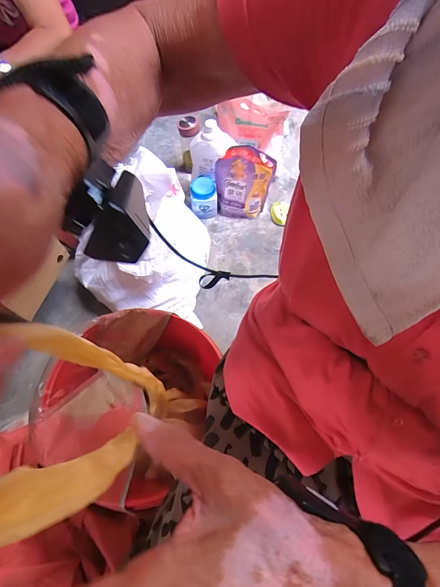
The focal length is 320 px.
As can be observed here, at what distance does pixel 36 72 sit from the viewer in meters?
0.133

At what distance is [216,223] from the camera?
1077mm

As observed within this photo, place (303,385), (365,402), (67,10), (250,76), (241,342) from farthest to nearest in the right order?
(67,10)
(241,342)
(303,385)
(365,402)
(250,76)

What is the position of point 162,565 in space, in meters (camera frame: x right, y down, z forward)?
(-0.023, 0.106, 0.123)

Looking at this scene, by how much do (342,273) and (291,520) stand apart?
0.176 meters

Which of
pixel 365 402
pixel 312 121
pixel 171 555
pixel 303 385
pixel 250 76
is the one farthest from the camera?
pixel 303 385

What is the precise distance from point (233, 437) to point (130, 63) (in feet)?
1.164

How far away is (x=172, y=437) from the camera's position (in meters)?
0.165

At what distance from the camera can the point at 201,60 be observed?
24.5 cm

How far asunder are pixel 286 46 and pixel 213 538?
0.280 meters

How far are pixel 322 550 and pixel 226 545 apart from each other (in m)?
0.050

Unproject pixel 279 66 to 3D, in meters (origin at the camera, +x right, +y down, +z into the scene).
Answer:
(0.041, -0.157, 0.220)

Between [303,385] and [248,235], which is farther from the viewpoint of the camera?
[248,235]

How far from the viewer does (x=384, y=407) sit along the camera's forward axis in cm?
28.4

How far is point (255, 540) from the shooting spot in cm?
14.1

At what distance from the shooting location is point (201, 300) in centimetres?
95.2

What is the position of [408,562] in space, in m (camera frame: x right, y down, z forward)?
(0.098, 0.140, 0.165)

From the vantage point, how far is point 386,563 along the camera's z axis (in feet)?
0.518

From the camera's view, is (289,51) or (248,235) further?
(248,235)

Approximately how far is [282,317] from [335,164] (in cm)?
19.8

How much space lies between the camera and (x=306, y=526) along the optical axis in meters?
0.154

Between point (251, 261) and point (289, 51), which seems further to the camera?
point (251, 261)

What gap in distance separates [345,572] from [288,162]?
1273 millimetres
